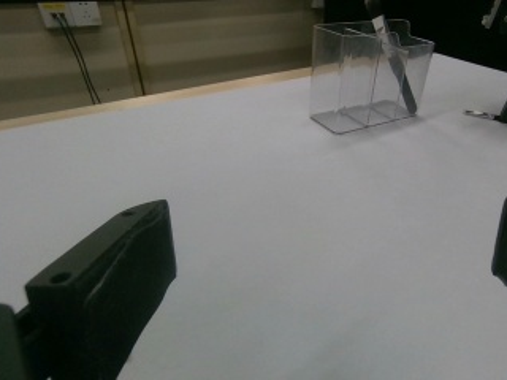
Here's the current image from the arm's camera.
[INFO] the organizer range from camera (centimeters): 34.3
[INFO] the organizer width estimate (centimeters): 13.0
